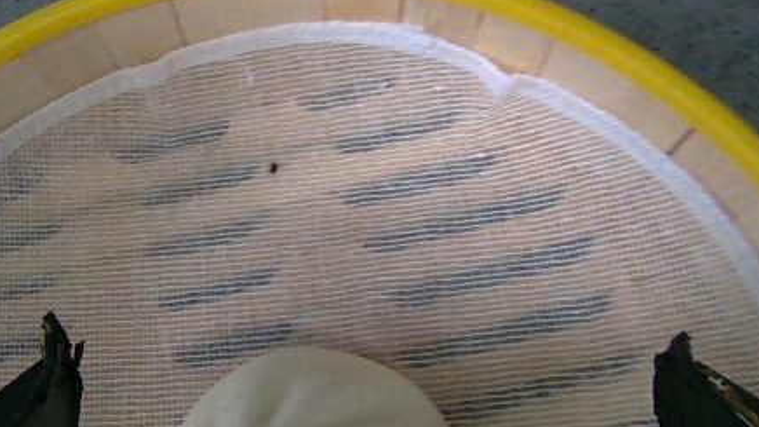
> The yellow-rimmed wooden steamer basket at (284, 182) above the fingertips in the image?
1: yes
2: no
1: yes
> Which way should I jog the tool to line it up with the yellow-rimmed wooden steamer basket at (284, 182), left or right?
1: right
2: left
2: left
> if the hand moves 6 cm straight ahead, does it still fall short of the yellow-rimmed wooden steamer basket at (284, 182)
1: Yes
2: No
1: Yes
